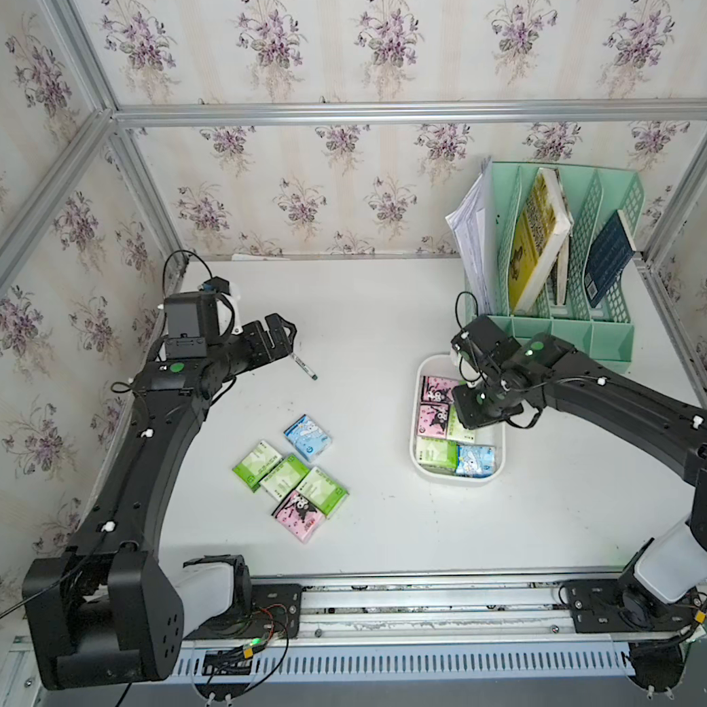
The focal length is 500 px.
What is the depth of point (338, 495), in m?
0.84
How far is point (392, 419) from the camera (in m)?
0.92
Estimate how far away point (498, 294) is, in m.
1.14
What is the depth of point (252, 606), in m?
0.74
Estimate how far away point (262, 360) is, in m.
0.72
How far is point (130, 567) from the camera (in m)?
0.39
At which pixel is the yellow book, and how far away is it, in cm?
(529, 272), 101.0 cm
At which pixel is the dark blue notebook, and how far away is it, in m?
(604, 265), 1.087 m
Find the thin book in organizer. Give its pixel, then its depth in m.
(562, 272), 1.055 m
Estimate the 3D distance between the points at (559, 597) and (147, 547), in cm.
60.8
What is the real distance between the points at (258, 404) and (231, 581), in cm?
37.4
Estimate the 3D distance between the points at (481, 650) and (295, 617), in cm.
27.7
